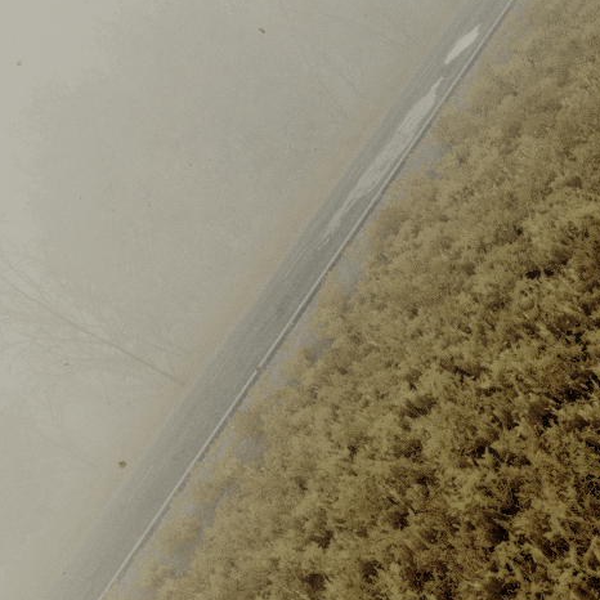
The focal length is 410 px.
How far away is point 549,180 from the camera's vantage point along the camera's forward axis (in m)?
6.60

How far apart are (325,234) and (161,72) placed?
23.9m

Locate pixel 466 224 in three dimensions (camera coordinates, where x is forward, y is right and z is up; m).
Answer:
(7.52, 3.00, 1.34)

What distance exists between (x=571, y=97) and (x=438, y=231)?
138 inches

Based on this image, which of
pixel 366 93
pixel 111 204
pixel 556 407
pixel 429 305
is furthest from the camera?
pixel 366 93

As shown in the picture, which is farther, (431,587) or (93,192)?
(93,192)

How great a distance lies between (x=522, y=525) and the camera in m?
3.30

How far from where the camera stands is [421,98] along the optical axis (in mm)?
16310

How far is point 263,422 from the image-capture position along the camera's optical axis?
31.9ft

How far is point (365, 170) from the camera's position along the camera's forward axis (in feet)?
54.1

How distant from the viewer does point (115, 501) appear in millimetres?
16388

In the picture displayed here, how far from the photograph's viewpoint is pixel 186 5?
30416 millimetres

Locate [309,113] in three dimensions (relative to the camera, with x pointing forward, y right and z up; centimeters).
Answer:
(3126, 71, 1364)

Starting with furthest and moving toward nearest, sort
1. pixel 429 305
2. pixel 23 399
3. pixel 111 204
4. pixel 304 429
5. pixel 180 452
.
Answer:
1. pixel 111 204
2. pixel 23 399
3. pixel 180 452
4. pixel 304 429
5. pixel 429 305

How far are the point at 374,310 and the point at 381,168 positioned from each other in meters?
8.22

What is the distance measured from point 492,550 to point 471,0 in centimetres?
2449

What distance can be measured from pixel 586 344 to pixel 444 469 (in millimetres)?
2041

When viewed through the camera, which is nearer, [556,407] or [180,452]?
[556,407]

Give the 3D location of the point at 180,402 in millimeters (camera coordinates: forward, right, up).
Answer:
(18366, -5388, -4663)

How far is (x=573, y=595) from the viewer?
9.21 ft

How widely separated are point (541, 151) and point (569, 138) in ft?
1.34

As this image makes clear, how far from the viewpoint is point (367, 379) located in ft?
22.4

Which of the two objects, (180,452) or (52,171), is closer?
(180,452)
